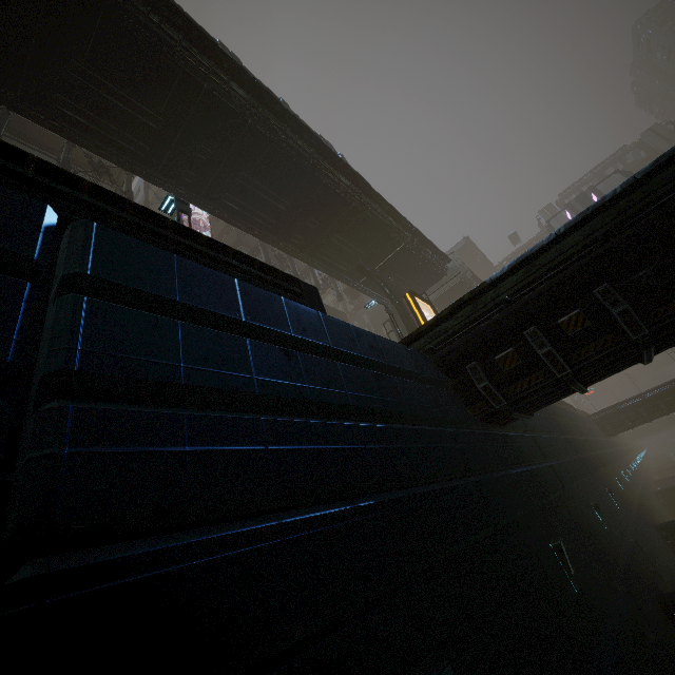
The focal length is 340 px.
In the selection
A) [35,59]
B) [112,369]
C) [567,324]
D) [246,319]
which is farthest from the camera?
[35,59]

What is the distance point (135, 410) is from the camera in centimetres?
245

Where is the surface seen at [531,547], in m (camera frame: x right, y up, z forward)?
(3.66, -3.97, 6.38)

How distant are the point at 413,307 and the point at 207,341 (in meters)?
13.9

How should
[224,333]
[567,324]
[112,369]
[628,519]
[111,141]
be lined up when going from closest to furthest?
[112,369], [224,333], [567,324], [111,141], [628,519]

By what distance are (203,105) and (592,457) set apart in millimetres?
23393

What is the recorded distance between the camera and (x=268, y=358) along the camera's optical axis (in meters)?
3.82

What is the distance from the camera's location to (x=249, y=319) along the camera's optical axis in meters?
3.97

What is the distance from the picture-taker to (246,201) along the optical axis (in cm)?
1573

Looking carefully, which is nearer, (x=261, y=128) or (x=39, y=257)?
(x=39, y=257)

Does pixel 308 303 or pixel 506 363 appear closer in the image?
pixel 308 303

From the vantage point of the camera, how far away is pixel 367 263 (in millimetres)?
21578

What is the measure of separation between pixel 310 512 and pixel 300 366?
1.65 metres

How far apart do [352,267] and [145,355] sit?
19461 millimetres

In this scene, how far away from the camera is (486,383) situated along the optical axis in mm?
7008

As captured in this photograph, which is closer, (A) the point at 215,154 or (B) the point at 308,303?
(B) the point at 308,303

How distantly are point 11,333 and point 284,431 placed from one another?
2188 mm

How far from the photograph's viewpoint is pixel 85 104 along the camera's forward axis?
36.8 feet

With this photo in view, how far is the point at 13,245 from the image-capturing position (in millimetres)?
2506

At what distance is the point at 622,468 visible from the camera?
87.4ft

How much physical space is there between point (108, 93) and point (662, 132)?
67.9m

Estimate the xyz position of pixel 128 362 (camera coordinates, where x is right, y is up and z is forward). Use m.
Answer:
(-1.62, -0.19, 2.62)

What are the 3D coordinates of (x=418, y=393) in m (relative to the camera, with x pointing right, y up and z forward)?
(1.48, -1.04, 6.20)
